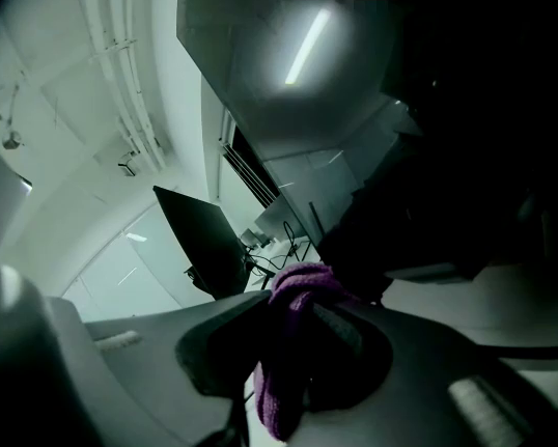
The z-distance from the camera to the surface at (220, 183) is 2066 millimetres.
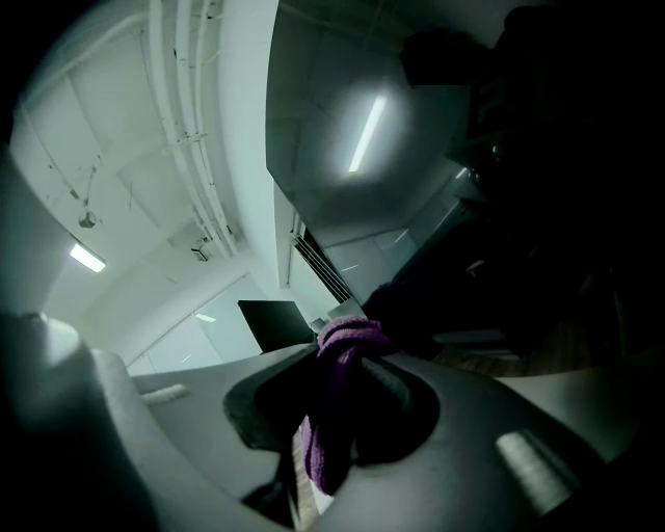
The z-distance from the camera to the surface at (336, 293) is 1493 millimetres.
